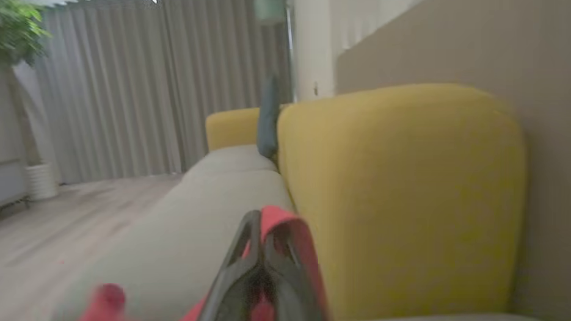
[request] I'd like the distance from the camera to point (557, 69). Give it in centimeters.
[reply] ~46.5 cm
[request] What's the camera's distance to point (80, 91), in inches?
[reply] ~136.8 in
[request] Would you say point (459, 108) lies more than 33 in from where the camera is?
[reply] no
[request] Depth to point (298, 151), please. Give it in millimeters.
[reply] ~983 mm
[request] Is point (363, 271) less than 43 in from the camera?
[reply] yes
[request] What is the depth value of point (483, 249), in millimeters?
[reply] ~489 mm
